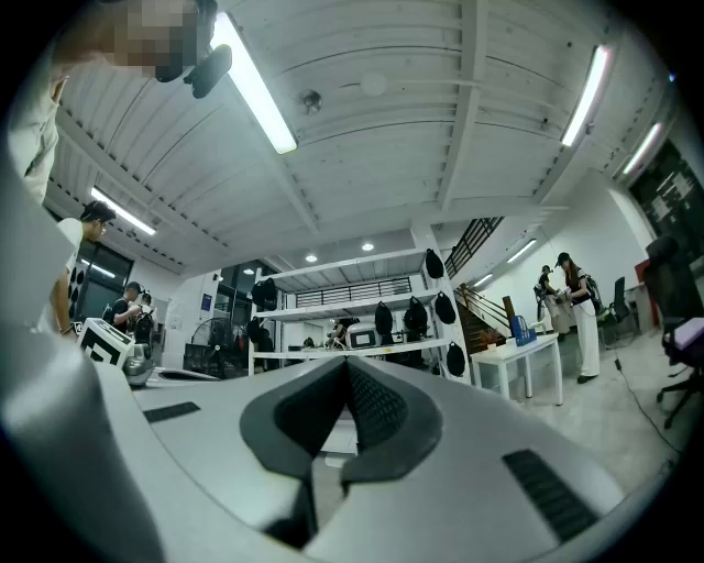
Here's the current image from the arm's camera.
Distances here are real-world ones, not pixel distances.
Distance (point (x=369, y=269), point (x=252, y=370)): 1.68 m
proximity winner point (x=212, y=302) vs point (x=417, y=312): Point (x=417, y=312)
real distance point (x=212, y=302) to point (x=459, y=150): 6.21 m
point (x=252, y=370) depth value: 1.47 m
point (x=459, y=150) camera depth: 1.29 m
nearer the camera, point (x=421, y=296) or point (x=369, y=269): Point (x=421, y=296)
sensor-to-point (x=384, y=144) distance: 1.47 m
